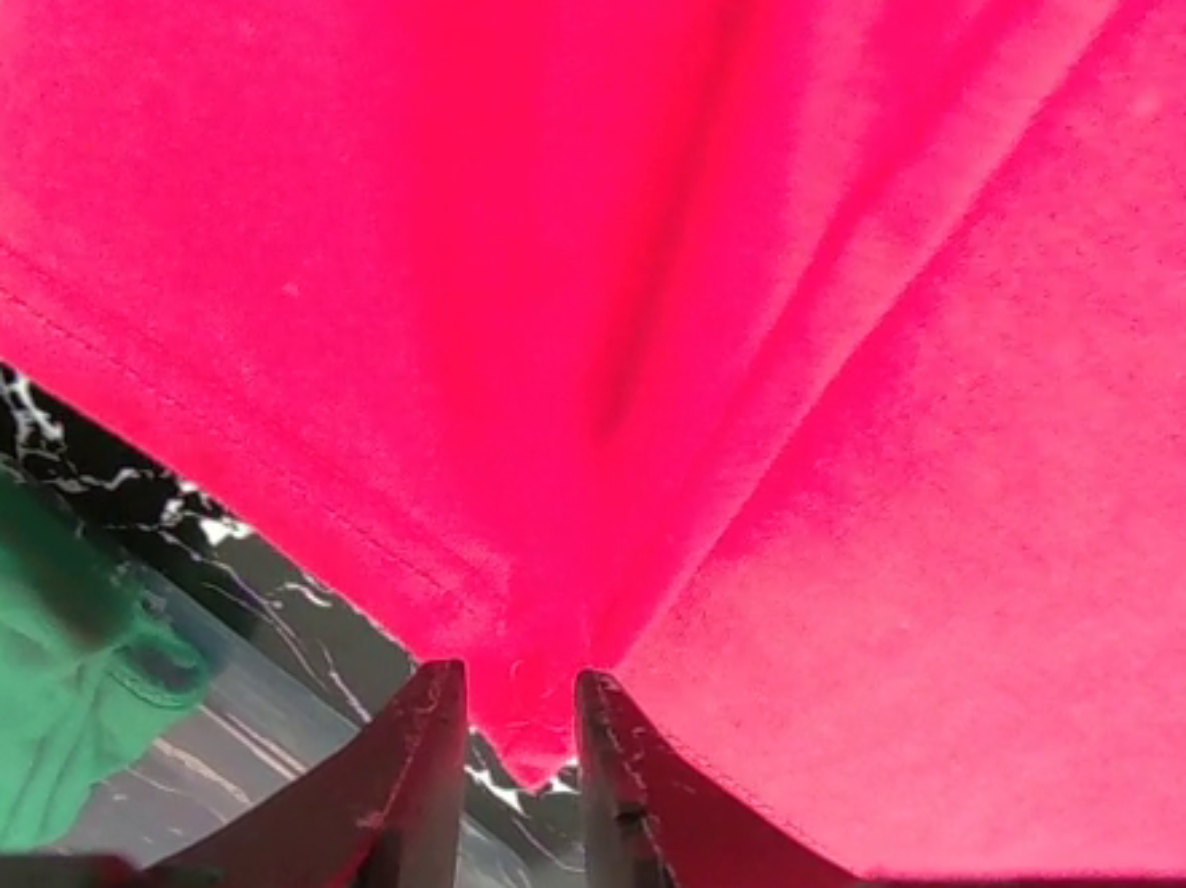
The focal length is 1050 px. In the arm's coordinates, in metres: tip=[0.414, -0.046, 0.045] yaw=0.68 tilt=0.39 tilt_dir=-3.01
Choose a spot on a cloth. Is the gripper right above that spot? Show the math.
Cloth: at (825, 317)
Going straight down, the gripper lands at: (557, 615)
Error right in the image ≈ 0.031 m
Error up in the image ≈ 0.050 m
Image right, in the arm's axes = (cos(yaw), sin(yaw)) = (cos(0.68), sin(0.68)) = (0.778, 0.629)
Image up, in the arm's axes = (-sin(yaw), cos(yaw)) = (-0.629, 0.778)
Move = error right × image right + error up × image up = 0.031 × (0.778, 0.629) + 0.050 × (-0.629, 0.778) = (-0.007, 0.058) m
Goal = tip + move = (0.414, -0.046) + (-0.007, 0.058) = (0.407, 0.012) m
Length of the move = √((-0.007)² + 0.058²) = 0.058 m
Lined up (within 0.02 m)? 0.058 ≥ 0.02, so no
